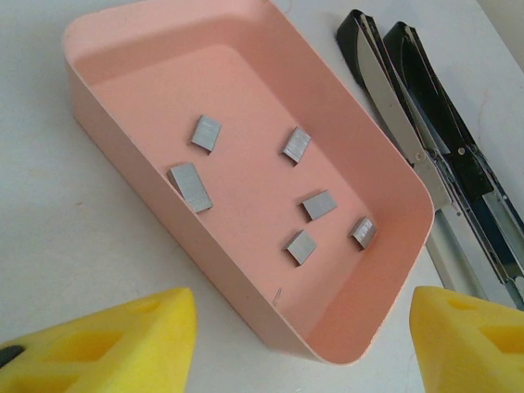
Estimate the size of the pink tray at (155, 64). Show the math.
Real size: about 18.0 cm
Edge pixels: (128, 5), (386, 313)
Size in pixels = sqrt((386 - 128)^2 + (313 - 5)^2) = 402 px
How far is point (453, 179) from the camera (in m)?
0.279
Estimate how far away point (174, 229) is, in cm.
16.0
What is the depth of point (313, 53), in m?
0.221
